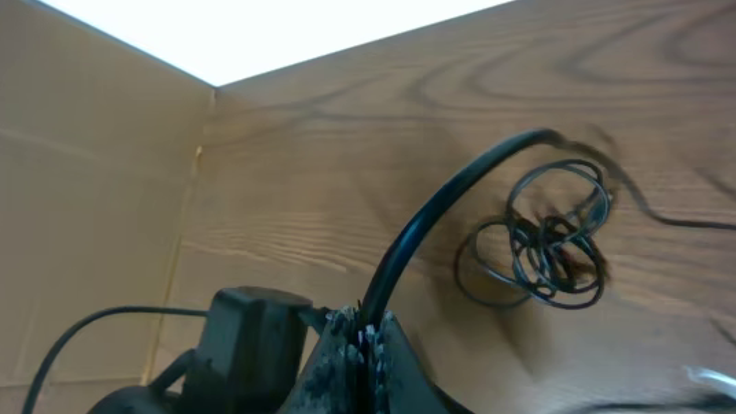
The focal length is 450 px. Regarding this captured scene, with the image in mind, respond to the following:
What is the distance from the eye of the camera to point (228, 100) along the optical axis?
90.0cm

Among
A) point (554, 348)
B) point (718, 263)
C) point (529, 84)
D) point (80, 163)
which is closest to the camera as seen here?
point (718, 263)

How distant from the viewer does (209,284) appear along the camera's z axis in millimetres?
793

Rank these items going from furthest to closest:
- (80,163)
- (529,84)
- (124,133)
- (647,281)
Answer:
(124,133), (80,163), (529,84), (647,281)

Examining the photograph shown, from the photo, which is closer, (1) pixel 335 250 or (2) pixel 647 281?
(2) pixel 647 281

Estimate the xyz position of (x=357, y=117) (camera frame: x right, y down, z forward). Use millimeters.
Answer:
(-15, -134, 659)

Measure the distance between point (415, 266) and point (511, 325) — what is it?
0.429 feet

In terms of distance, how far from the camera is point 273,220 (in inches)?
28.57

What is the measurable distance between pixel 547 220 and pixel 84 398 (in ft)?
2.66

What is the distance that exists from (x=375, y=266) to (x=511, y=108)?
0.831ft

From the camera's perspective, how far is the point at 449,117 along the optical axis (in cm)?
56.1

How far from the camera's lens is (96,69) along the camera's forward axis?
76.7cm

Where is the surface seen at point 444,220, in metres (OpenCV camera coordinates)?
(0.090, 0.015, 0.533)

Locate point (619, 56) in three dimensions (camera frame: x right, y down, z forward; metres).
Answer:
(0.254, -0.152, 0.450)

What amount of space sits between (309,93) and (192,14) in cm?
22.4

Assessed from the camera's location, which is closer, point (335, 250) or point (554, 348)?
point (554, 348)

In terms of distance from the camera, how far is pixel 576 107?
1.532 ft

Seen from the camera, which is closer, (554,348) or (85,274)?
(554,348)

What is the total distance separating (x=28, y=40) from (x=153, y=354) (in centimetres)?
59.6

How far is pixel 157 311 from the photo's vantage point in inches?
33.85

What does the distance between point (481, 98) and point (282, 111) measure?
378 mm

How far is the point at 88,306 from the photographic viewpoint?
76.8cm

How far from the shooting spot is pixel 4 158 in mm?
670
